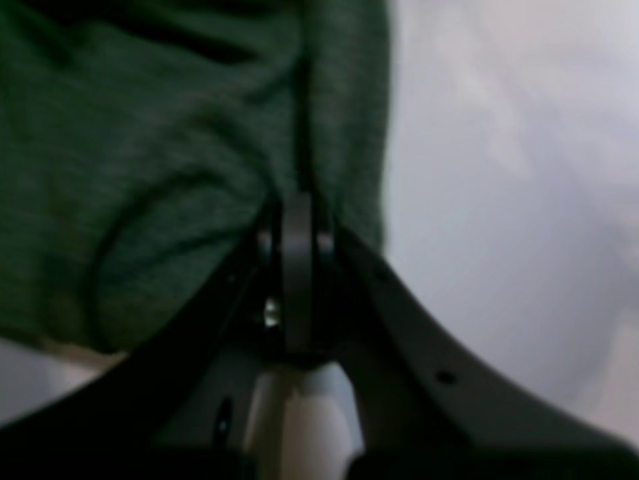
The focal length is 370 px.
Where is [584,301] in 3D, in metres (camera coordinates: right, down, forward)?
(0.077, 0.018, 0.110)

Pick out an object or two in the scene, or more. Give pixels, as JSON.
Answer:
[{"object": "t-shirt", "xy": [78, 167]}]

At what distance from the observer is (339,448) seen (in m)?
0.12

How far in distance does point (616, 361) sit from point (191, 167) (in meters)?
0.14

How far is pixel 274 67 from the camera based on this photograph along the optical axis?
0.12 m

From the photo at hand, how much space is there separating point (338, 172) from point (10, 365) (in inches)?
6.68

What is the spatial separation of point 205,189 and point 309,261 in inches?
2.09

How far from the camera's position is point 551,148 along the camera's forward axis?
10.9 centimetres

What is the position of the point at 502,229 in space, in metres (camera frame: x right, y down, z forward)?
(0.056, -0.003, 0.114)

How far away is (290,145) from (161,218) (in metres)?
0.05

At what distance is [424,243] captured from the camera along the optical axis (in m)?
0.12

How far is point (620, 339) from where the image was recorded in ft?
0.35

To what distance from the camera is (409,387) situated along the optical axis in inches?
2.28

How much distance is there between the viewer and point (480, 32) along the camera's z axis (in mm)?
114

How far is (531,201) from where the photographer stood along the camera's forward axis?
11.1 cm
